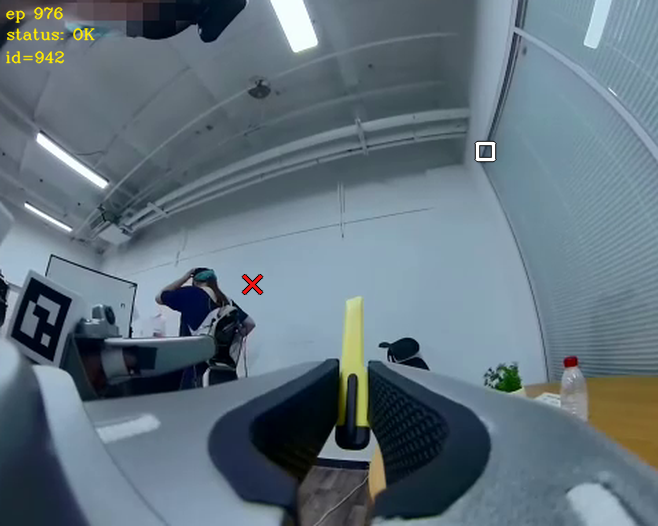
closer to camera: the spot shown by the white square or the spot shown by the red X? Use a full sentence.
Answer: Looking at the spot shown by the white square and the spot shown by the red X, the camera sits closer to the spot shown by the white square.
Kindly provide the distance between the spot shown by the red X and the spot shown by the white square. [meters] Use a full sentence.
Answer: Measured in 3D, the distance from the spot shown by the red X to the spot shown by the white square is 2.37m.
